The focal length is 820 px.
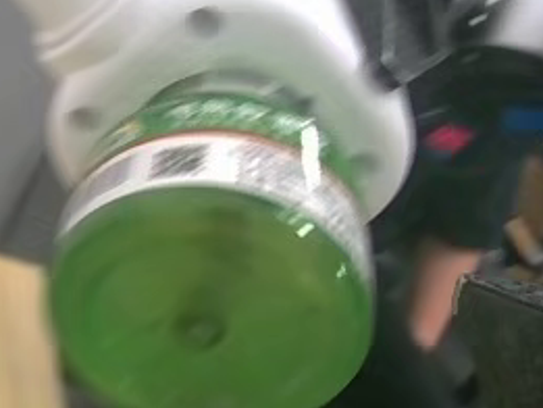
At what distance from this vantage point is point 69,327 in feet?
0.374

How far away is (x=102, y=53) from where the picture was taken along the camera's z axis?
13.7 cm

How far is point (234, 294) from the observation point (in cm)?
11.2

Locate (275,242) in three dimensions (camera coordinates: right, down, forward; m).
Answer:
(0.000, 0.005, 0.107)

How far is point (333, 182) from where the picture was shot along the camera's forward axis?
0.397ft

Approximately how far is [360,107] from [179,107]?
1.24 inches

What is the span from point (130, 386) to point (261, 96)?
4.9cm

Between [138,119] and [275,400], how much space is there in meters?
0.047

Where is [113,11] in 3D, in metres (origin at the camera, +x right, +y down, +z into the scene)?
(-0.026, -0.031, 0.133)

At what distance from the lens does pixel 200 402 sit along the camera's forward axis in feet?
0.399

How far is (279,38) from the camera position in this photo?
0.134 metres

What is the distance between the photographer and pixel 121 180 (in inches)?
4.28

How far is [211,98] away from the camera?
12.7 centimetres

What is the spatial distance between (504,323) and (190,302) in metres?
0.040

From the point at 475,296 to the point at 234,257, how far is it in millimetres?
30

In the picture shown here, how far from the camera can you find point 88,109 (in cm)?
14.2

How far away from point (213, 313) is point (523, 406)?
0.041m

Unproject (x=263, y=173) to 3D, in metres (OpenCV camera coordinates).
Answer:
(-0.002, -0.004, 0.109)
